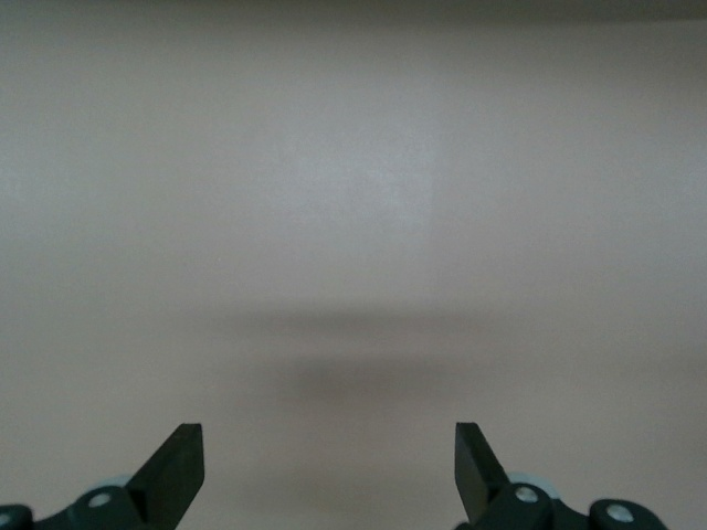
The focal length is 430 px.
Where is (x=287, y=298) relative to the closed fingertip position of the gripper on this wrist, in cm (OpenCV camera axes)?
(-8.0, -2.4, 39.8)

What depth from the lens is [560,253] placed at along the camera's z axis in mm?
552

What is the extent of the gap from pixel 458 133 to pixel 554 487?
48.5 centimetres

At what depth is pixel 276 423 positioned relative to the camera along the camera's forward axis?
0.575m

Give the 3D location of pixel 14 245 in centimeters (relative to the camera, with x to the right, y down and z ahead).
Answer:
(-45.4, -3.2, 56.4)

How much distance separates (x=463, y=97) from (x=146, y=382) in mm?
560

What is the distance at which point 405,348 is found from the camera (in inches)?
22.21

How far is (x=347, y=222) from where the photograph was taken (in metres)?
0.554

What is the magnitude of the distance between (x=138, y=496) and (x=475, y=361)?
19.81 inches

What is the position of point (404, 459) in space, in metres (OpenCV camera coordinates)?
(0.065, 0.256, 0.575)

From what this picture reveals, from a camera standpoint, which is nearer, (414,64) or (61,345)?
(414,64)

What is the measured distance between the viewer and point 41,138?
55.3 centimetres

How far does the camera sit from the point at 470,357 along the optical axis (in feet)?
1.848

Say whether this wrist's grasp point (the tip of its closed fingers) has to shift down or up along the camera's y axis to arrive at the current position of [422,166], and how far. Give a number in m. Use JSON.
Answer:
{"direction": "up", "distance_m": 0.195}

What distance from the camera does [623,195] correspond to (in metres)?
0.545

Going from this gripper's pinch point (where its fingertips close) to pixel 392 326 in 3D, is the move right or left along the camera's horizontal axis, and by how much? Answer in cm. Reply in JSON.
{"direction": "right", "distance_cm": 5.7}

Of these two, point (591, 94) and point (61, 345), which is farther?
point (61, 345)

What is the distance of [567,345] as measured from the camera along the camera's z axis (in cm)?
56.0

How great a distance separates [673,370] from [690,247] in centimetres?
16.2

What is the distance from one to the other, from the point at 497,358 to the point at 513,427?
0.098 meters

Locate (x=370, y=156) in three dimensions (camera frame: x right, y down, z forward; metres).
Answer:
(0.017, -0.145, 0.547)

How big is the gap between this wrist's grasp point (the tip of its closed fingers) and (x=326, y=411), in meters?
0.428

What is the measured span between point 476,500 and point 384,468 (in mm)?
496

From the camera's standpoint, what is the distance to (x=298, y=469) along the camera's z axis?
579 millimetres
